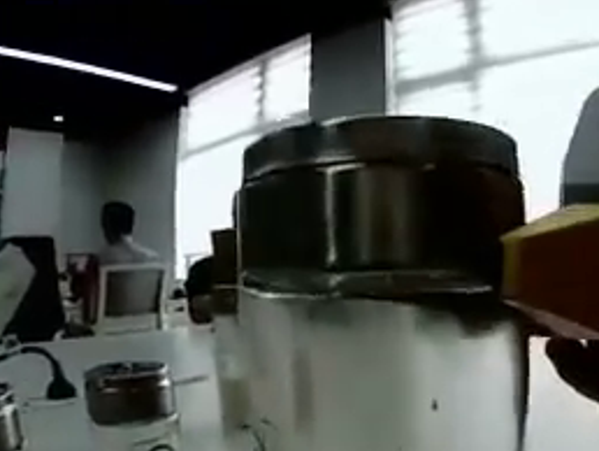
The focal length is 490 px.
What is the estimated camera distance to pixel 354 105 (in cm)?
305.8

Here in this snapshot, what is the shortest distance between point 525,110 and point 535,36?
1.466ft

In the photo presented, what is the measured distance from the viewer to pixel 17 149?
14.911 feet

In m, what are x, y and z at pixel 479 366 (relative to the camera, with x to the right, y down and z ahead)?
(0.030, 0.024, 0.077)

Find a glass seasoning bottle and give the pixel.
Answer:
[381, 403]

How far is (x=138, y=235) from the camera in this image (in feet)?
15.703

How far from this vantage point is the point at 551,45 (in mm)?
2245

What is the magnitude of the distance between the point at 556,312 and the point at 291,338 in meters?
0.044

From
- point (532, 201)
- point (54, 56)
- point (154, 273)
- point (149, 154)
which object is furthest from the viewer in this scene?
point (149, 154)

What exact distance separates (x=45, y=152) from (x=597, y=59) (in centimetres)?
507.8

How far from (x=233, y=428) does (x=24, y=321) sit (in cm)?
86.6

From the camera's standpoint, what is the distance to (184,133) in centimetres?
445.9

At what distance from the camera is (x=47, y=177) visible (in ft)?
15.631

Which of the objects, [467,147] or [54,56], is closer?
[467,147]

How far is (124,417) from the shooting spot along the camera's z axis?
0.631 ft

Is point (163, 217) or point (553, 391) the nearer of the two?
point (553, 391)

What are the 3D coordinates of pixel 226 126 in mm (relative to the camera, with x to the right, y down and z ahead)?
(-632, -823, 4039)

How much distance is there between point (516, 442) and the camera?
81 millimetres
